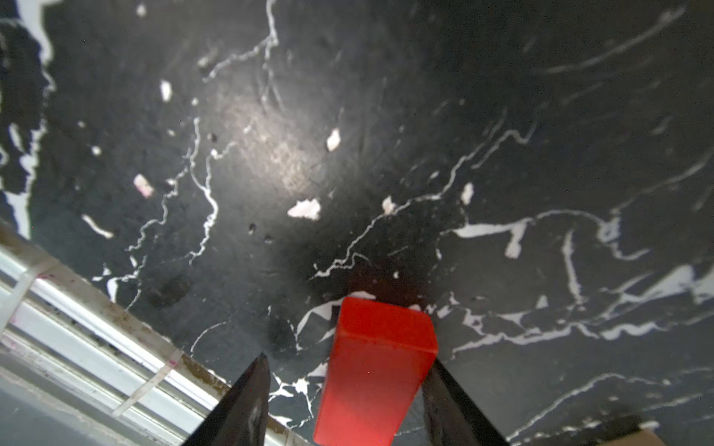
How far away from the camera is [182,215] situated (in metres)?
0.08

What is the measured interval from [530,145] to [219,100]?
0.08 m

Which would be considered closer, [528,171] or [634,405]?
[528,171]

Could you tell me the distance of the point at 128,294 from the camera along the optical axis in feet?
0.31

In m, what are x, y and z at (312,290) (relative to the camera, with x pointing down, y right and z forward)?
(0.021, -0.012, 0.085)

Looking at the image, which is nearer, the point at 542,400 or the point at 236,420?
the point at 236,420

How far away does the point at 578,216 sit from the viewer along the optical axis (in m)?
0.07

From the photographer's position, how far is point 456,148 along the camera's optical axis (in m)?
0.06

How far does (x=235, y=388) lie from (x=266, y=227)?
0.142 feet

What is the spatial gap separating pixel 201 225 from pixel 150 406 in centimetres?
11.5

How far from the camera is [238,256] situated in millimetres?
82

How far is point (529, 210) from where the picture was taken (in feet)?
0.22

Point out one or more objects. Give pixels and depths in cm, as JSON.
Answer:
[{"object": "red block", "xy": [376, 367], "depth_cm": 7.6}]

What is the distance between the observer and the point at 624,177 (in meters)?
0.06

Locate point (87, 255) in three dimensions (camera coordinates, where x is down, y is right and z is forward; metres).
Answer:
(0.010, -0.092, 0.089)

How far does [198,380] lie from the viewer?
119mm

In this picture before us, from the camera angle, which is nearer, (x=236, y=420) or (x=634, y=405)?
(x=236, y=420)
